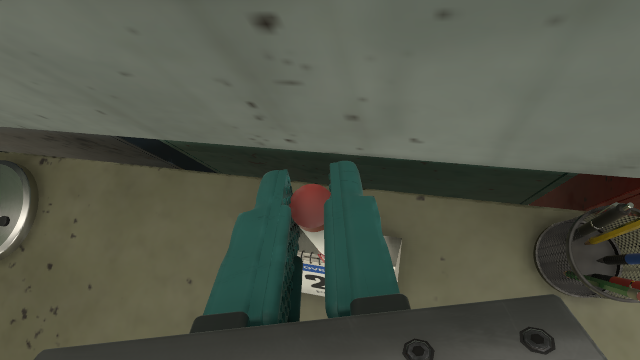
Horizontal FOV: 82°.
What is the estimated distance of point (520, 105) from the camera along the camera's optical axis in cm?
25.2

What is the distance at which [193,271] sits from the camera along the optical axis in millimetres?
503

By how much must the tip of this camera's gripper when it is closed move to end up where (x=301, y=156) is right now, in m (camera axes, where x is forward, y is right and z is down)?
(0.485, -0.029, -0.047)

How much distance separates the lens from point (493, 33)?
0.186 metres

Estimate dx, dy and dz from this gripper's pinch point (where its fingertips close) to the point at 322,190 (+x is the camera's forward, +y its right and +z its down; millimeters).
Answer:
(-13, 3, -2)

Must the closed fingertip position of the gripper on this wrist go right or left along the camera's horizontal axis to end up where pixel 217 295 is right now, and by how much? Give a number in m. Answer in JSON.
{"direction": "left", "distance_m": 0.022}

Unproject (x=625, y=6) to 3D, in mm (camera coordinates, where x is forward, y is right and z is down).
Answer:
(157, 129, -73)

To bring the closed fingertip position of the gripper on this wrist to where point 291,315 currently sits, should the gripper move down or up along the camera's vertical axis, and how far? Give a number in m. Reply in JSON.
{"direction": "down", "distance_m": 0.034}

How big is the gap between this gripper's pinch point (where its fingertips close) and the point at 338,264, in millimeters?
63

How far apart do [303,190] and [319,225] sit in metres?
0.015

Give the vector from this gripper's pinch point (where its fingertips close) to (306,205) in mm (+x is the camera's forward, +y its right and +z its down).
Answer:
(-14, -3, 3)

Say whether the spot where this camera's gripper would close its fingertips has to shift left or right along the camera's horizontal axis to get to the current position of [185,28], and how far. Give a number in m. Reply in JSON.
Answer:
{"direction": "left", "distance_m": 0.079}

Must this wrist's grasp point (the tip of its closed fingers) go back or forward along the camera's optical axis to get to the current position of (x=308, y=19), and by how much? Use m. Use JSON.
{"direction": "forward", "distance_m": 0.045}

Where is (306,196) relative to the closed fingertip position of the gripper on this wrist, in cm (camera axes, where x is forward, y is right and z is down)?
(-1.3, -0.3, 0.0)

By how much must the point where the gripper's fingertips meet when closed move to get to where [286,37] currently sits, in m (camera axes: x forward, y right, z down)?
(0.064, -0.017, -0.090)

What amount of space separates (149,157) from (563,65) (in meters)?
0.824

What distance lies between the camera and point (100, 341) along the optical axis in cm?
50.7

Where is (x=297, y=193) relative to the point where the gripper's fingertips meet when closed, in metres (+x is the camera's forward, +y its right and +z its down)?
(-0.013, -0.006, -0.001)

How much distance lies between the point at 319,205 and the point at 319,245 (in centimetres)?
4.6

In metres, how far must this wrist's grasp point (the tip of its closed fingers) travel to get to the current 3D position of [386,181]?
0.577
